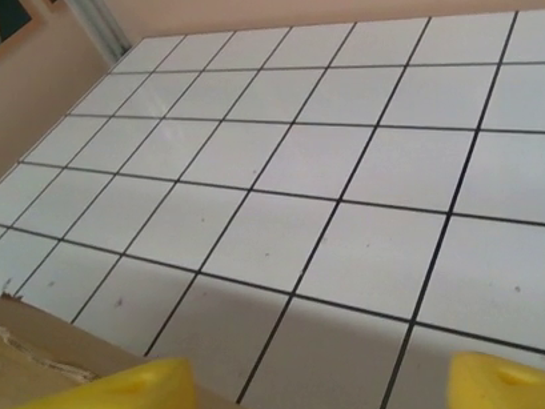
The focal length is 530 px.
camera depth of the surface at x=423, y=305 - 14.5 inches
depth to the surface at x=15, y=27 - 31.6 inches
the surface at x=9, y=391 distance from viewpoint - 9.5 inches
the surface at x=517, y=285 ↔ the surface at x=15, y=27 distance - 30.8 inches
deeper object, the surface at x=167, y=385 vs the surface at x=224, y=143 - The surface at x=224, y=143
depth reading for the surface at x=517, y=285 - 13.8 inches
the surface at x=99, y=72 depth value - 36.4 inches
